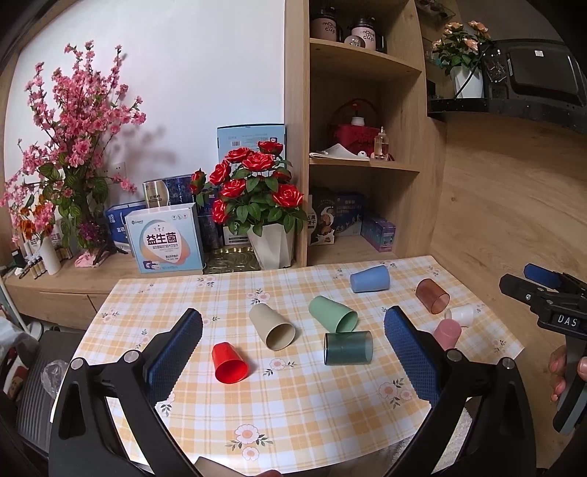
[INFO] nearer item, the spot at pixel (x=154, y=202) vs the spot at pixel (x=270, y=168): the spot at pixel (x=270, y=168)
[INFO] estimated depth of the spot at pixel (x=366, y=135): 30.3 inches
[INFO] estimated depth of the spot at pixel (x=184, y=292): 24.1 inches
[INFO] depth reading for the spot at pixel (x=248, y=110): 32.4 inches
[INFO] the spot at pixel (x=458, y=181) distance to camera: 24.2 inches
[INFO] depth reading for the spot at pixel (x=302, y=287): 25.7 inches
